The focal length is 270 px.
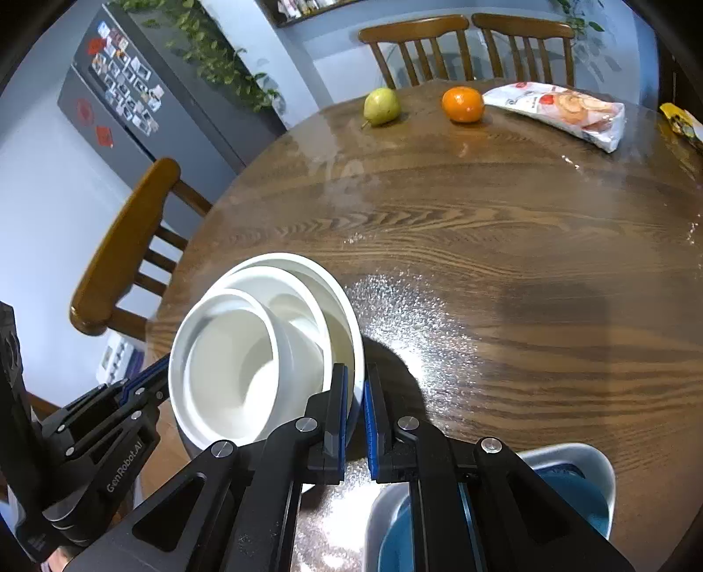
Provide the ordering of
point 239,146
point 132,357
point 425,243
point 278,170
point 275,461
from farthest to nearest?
point 132,357
point 239,146
point 278,170
point 425,243
point 275,461

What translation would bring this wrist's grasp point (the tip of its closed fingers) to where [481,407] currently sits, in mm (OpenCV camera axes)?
(82, 30, 16)

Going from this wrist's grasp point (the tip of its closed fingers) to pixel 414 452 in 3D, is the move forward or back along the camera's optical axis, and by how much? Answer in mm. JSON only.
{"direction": "back", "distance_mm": 59}

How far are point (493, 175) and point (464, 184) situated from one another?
36 millimetres

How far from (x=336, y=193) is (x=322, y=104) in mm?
1176

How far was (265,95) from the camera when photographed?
97.7 centimetres

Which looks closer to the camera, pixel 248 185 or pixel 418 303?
pixel 418 303

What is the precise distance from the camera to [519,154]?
23.3 cm

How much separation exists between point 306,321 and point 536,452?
143 millimetres

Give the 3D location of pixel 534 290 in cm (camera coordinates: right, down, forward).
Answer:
(13.6, -0.8, 16.5)

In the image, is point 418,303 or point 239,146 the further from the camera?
point 239,146

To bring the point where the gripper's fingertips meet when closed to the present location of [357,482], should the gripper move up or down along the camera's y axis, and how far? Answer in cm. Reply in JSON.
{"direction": "down", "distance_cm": 8.2}

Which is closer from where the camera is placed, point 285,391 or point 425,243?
point 285,391

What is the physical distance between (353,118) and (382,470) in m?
0.517

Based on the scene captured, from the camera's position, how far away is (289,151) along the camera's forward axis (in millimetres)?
436

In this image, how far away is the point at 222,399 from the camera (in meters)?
0.147

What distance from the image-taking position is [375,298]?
0.214 metres

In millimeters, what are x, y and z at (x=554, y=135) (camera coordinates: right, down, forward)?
(269, -216, 228)

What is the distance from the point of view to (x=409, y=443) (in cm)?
7.3

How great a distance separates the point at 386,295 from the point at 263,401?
0.120 meters

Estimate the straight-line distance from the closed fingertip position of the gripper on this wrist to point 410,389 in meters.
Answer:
0.061

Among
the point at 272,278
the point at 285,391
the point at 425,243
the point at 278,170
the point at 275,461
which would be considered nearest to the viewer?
the point at 275,461

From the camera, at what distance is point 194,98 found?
728 mm

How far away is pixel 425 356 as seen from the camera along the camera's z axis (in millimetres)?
177

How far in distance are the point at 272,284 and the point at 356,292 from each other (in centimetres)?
9.2

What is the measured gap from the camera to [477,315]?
175 millimetres

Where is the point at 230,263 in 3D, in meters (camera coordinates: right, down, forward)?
(-0.151, -0.048, 0.320)
